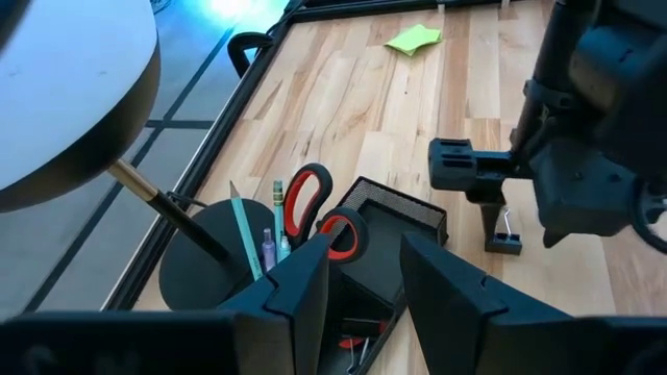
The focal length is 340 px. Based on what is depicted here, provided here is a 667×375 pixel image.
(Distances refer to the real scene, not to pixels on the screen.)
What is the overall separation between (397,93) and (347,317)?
0.341 metres

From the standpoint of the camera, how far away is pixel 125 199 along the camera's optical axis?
69.72 inches

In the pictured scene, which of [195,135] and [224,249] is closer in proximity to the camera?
[224,249]

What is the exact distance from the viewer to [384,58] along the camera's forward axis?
574 millimetres

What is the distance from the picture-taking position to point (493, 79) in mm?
484

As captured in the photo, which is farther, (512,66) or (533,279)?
(512,66)

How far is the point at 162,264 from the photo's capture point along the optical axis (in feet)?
1.278

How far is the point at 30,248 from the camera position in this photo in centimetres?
171.8

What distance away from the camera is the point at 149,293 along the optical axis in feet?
1.297

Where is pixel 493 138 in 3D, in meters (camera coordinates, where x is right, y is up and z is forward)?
(0.198, 0.066, 0.423)

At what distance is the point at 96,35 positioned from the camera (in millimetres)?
165

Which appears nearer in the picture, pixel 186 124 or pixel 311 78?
pixel 311 78

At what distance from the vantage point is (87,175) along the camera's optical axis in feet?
0.622

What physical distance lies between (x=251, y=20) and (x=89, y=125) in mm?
2926

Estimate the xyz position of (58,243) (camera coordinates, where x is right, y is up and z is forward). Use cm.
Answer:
(-140.7, -26.7, 169.7)

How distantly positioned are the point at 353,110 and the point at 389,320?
31.5 centimetres

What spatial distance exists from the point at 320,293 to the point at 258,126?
1.605ft
